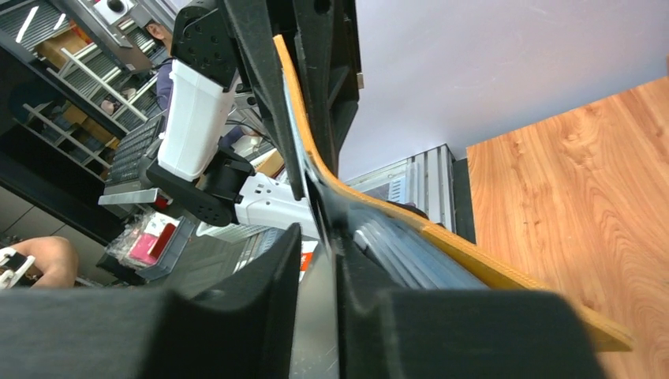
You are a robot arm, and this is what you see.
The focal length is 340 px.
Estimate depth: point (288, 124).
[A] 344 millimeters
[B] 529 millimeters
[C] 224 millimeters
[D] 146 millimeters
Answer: D
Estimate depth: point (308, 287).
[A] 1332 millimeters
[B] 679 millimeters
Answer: B
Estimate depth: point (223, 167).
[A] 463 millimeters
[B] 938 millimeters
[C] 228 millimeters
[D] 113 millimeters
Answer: A
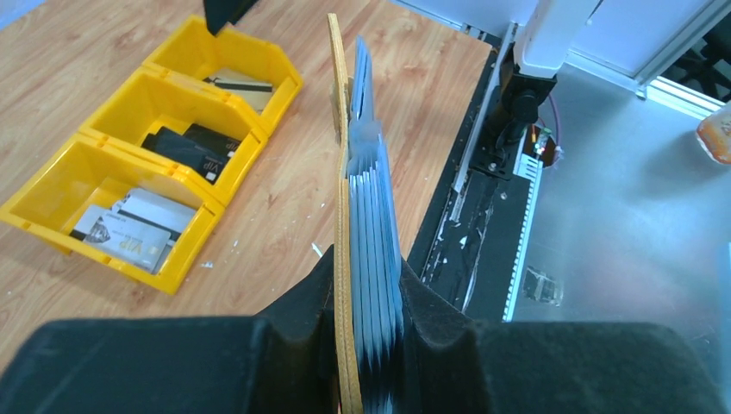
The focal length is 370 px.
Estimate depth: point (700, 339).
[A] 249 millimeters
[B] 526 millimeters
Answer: B
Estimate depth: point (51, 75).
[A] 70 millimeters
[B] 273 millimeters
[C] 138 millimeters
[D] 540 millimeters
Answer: D
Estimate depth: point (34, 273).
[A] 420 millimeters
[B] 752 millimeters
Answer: A
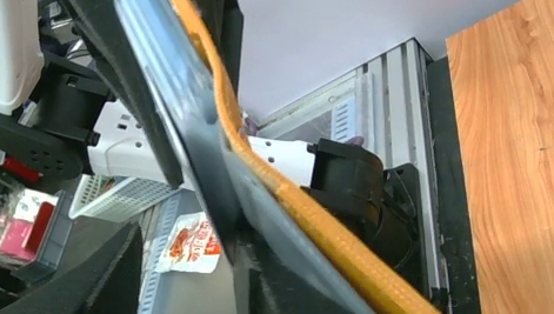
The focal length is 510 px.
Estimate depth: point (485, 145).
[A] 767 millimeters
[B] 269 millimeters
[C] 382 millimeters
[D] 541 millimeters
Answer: D
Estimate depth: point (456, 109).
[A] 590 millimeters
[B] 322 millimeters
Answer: A
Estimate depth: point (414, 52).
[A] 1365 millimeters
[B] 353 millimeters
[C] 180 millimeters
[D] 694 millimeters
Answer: D
